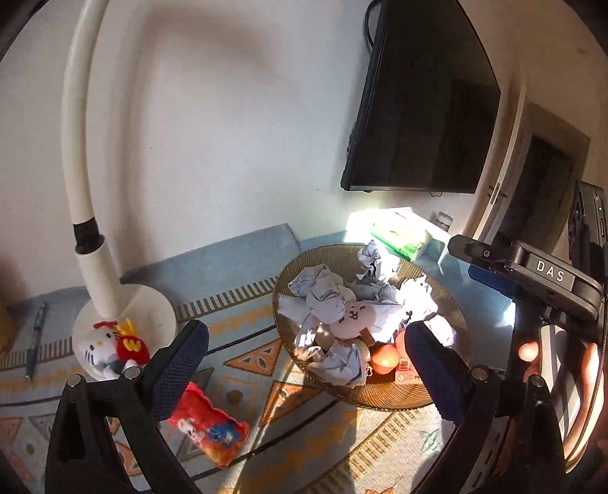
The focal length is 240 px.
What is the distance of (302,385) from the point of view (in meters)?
0.247

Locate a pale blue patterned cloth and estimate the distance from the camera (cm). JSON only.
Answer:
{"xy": [307, 434], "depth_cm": 19.5}

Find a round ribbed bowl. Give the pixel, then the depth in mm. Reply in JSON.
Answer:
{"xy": [385, 401], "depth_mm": 208}

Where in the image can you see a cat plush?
(98, 350)

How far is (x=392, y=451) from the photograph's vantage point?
0.180m

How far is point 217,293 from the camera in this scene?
34.2 centimetres

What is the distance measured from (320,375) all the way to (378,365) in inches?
3.69

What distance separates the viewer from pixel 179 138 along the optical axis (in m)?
0.264

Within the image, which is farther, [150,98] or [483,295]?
[483,295]

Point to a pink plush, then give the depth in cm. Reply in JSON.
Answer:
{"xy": [352, 318], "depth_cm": 25.0}

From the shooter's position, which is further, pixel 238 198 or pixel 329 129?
pixel 329 129

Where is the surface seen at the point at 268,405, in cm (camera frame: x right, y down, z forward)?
(-3.8, 17.0, 21.7)

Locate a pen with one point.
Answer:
(34, 342)

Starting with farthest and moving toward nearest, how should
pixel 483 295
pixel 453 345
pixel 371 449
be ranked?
1. pixel 483 295
2. pixel 453 345
3. pixel 371 449

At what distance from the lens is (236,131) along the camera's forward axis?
308mm

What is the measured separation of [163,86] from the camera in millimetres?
210

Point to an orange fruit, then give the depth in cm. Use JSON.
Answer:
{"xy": [384, 359], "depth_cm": 25.9}

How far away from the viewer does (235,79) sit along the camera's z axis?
26.1 cm

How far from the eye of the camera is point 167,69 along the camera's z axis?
19.8 centimetres

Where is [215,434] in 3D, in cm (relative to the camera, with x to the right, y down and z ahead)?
(-8.2, 17.1, 16.0)

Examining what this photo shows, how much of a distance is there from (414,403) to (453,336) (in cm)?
12.2

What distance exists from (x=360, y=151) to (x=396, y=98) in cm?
11.8

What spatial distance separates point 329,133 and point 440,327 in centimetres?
36.9
